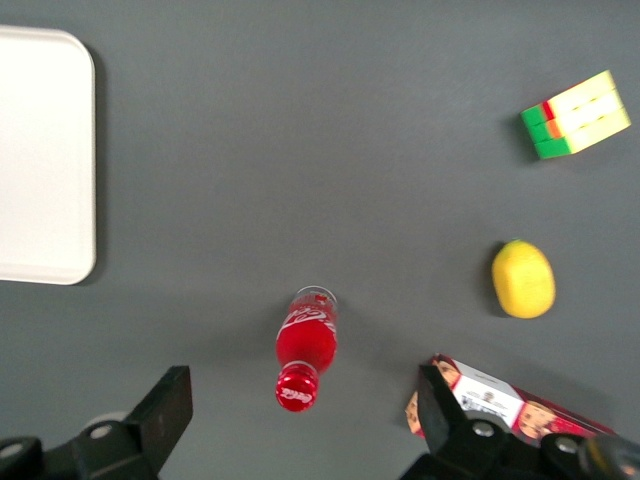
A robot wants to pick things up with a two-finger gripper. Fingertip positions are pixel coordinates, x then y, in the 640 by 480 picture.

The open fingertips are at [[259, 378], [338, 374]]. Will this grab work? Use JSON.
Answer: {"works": true}

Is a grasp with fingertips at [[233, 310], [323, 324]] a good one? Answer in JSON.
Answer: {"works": false, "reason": "misses"}

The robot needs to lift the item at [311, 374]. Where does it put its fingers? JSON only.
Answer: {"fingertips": [[265, 369], [332, 379]]}

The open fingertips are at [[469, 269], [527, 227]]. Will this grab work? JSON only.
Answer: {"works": false, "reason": "slips"}

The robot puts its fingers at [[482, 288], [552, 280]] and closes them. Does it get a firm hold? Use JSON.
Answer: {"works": true}

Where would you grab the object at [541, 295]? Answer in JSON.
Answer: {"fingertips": [[511, 318], [526, 236]]}

